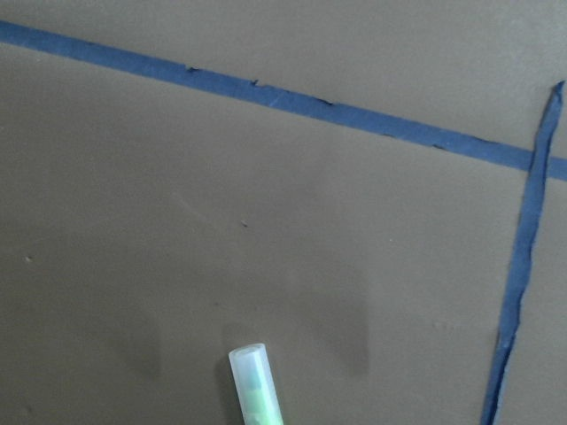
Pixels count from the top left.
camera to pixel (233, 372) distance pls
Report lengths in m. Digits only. 0.176
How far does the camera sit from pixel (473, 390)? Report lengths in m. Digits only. 0.181
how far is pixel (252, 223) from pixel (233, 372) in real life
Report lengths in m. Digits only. 0.064
